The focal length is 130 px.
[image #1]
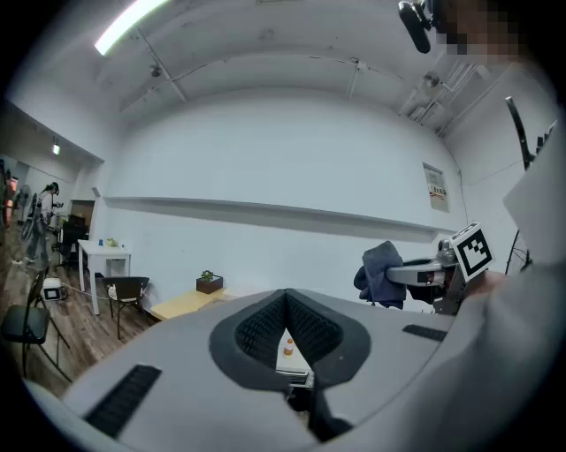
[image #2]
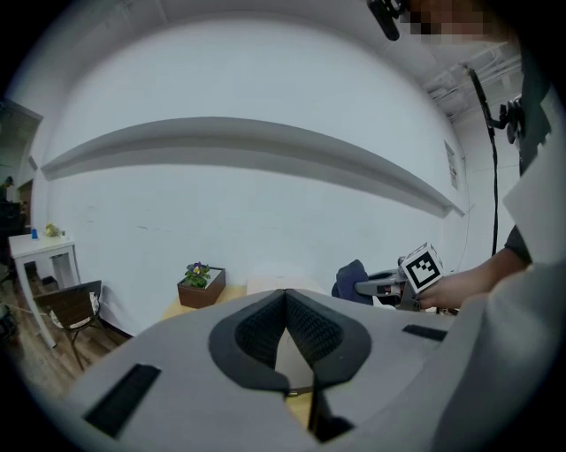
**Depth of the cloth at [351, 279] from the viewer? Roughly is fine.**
Approximately 30 cm

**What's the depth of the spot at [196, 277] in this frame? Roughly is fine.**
Approximately 42 cm

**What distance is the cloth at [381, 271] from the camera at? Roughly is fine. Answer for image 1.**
Approximately 22 cm

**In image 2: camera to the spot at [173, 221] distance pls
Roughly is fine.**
Approximately 54 cm

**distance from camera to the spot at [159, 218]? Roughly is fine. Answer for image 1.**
Approximately 118 cm

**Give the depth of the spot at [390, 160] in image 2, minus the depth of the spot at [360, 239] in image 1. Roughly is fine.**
-52 cm

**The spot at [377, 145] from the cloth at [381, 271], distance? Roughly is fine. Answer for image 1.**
Approximately 137 cm

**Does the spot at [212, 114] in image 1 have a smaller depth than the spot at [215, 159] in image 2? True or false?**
False

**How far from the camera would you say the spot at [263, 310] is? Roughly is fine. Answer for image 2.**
Approximately 8 cm

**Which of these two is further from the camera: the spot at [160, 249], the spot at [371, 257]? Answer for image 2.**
The spot at [371, 257]

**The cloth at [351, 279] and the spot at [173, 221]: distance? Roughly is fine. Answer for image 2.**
Approximately 75 cm

